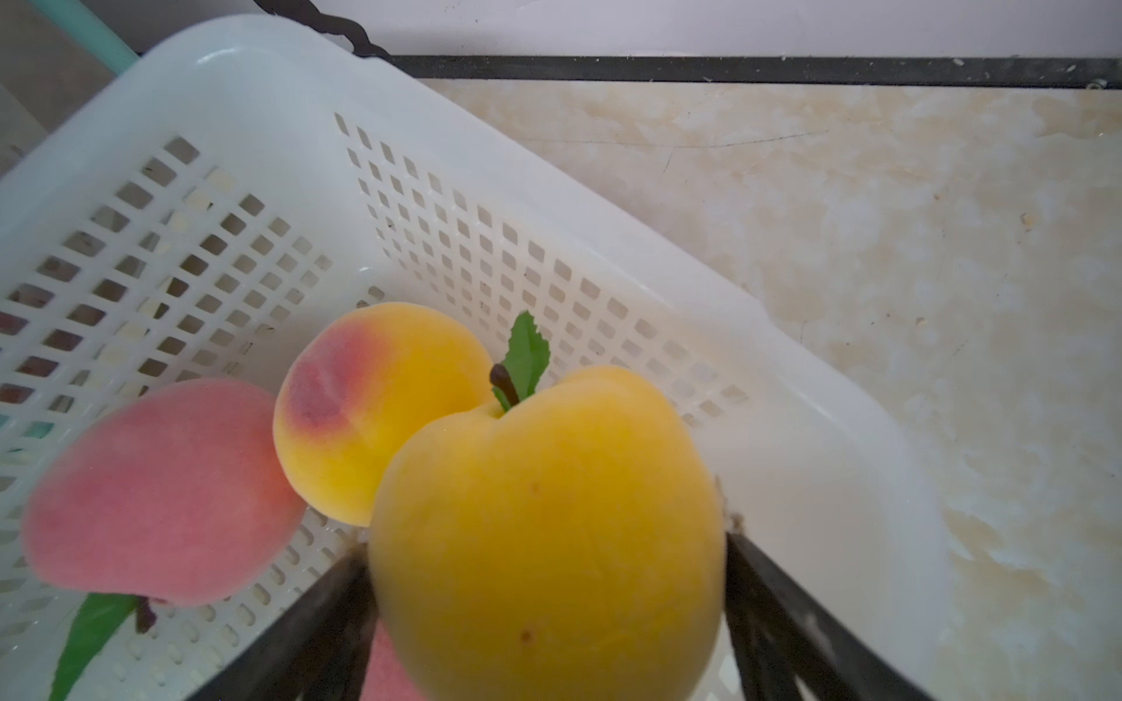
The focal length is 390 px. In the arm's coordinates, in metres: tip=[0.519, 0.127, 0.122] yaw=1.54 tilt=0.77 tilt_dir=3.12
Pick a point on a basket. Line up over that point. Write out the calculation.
Basket: pixel (788, 424)
Spot straight below the gripper: (550, 562)
Error right in the picture: about 0.065 m
Error up in the picture: about 0.031 m
Picture right, in the arm's axes = (cos(yaw), sin(yaw)) = (cos(1.54), sin(1.54)) = (0.031, 1.000)
Picture up, in the arm's axes = (-sin(yaw), cos(yaw)) = (-1.000, 0.031)
Move = error right * picture right + error up * picture up = 0.065 * (0.031, 1.000) + 0.031 * (-1.000, 0.031) = (-0.029, 0.066) m
New position = tip + move = (0.519, 0.127) + (-0.029, 0.066) = (0.490, 0.193) m
Length of the move = sqrt((-0.029)^2 + 0.066^2) = 0.072 m
Lined up before moving (within 0.02 m)? 0.072 >= 0.02, so no
